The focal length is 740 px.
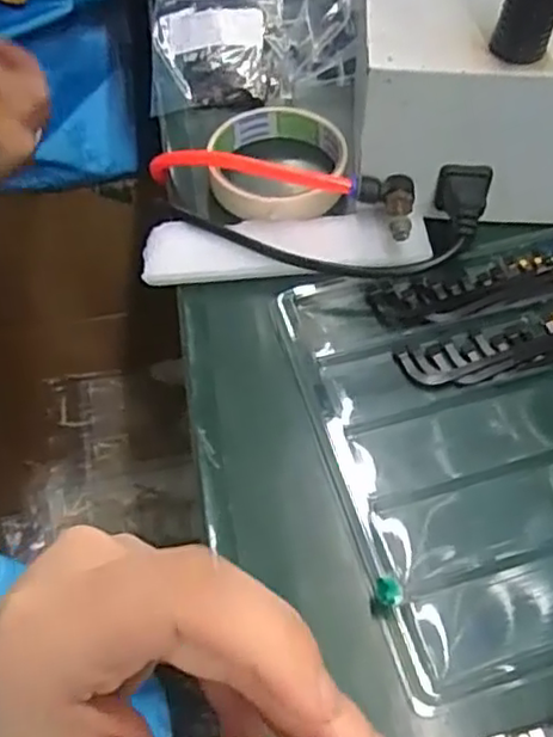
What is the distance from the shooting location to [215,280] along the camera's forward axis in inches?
16.41

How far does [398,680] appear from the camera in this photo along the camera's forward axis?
0.992 ft

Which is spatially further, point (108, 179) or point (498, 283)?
point (108, 179)

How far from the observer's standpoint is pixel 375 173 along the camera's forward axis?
42.2 cm

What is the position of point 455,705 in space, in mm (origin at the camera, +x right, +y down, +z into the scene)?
(73, 136, 294)

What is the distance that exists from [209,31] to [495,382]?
0.348 metres

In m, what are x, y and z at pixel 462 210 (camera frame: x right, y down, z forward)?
(0.102, -0.087, 0.398)

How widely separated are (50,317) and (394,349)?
58.7cm

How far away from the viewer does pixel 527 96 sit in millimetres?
369

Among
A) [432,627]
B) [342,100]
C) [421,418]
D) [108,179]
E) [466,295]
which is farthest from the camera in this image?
[108,179]

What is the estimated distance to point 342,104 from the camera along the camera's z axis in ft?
1.739

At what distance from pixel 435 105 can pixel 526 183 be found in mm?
75

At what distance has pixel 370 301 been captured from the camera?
412 mm

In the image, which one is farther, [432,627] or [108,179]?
[108,179]

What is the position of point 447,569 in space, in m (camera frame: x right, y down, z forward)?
(0.077, 0.089, 0.325)

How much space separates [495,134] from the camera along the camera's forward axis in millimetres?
391

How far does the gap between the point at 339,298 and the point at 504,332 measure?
0.303ft

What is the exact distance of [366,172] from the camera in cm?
42.2

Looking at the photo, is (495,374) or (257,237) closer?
(495,374)

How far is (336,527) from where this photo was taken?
1.102 feet

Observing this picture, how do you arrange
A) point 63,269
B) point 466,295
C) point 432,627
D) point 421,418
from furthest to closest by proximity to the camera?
1. point 63,269
2. point 466,295
3. point 421,418
4. point 432,627

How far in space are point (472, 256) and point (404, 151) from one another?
7.2 cm

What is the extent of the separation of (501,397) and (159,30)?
1.265 ft
